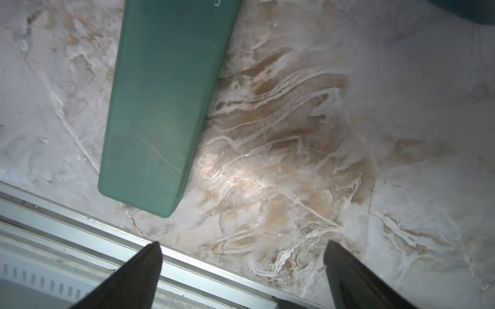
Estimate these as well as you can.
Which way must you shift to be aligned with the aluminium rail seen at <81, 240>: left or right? left
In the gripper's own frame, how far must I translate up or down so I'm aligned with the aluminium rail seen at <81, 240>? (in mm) 85 millimetres down
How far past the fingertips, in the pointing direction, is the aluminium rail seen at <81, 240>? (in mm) 73 millimetres
